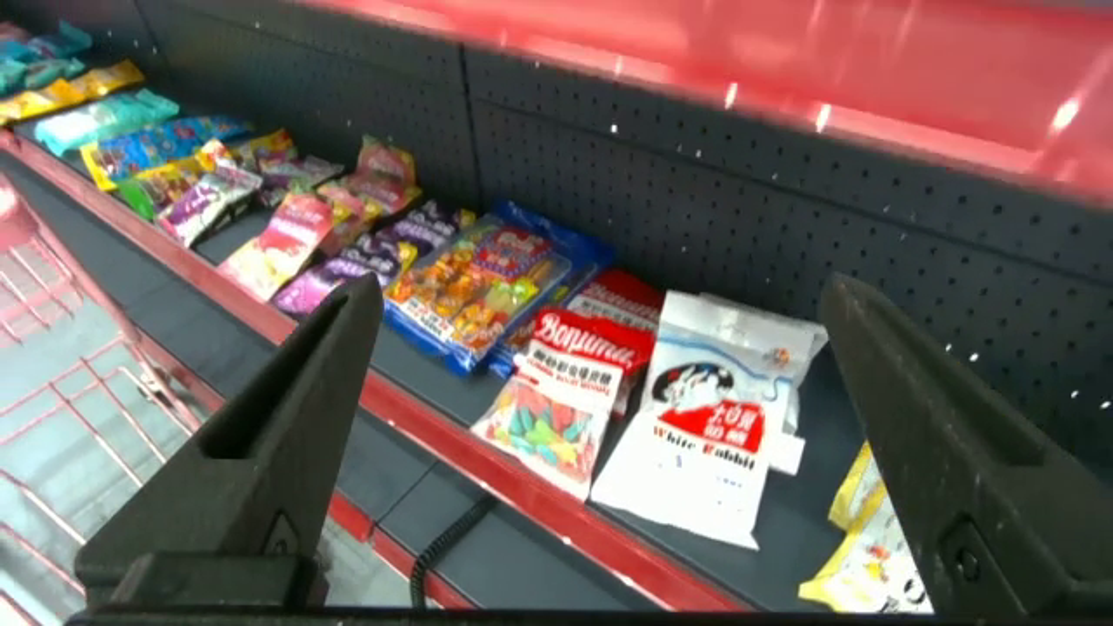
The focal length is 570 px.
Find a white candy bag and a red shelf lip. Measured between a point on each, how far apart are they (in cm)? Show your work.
White candy bag: at (698, 451), depth ≈ 49.5 cm
Red shelf lip: at (623, 555), depth ≈ 48.2 cm
Difference across the image ≈ 10.8 cm
Depth difference = 49.5 - 48.2 = 1.3 cm
Total distance = sqrt(difference across the image^2 + depth difference^2) = sqrt(10.8^2 + 1.3^2) = 10.9 cm
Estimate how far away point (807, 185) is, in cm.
53.1
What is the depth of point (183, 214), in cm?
79.6
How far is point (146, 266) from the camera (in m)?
1.303
